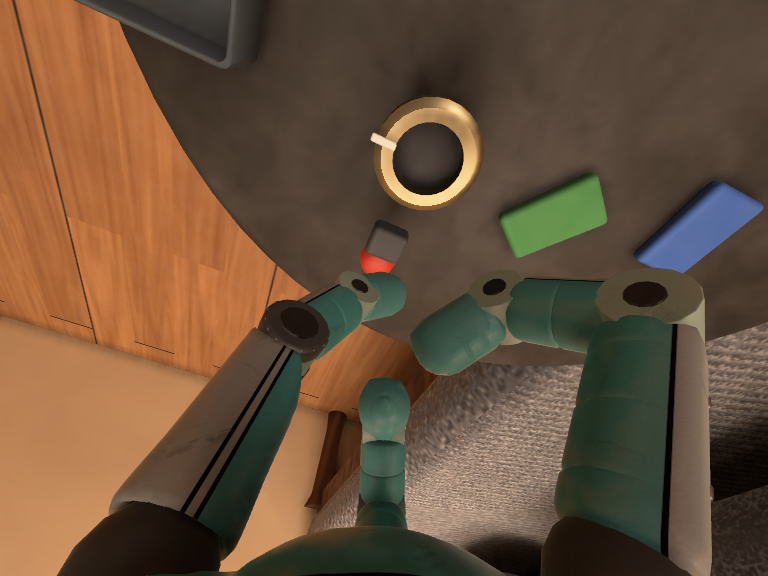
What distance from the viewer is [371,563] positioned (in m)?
0.025

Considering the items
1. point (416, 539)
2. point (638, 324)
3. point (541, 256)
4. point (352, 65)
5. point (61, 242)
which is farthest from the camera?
point (61, 242)

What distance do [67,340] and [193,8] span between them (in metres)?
1.368

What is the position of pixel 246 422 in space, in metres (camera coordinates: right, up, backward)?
(-0.025, -0.024, -0.058)

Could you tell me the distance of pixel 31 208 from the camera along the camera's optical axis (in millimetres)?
796

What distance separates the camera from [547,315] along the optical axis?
3.07 inches

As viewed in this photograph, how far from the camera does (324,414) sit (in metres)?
1.245

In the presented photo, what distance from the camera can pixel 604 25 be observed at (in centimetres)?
16.1

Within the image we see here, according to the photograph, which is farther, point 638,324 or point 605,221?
point 605,221

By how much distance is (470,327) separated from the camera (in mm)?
88

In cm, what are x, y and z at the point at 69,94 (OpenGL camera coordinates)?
(-61.3, 37.7, -62.8)

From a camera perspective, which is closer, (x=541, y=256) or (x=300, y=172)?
(x=300, y=172)

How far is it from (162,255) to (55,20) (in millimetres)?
478

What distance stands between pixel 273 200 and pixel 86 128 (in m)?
0.736

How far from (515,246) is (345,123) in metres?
0.141

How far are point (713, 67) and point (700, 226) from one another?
3.60 inches

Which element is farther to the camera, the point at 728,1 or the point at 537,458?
the point at 537,458

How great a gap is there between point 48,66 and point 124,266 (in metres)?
0.463

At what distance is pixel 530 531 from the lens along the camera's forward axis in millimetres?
609

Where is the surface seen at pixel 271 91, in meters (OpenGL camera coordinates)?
(-0.067, 0.117, -0.192)

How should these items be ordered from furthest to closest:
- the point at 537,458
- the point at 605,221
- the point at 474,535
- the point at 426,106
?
1. the point at 474,535
2. the point at 537,458
3. the point at 605,221
4. the point at 426,106

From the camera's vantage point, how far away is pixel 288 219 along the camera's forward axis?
0.797 ft

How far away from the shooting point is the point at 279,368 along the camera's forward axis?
0.228ft
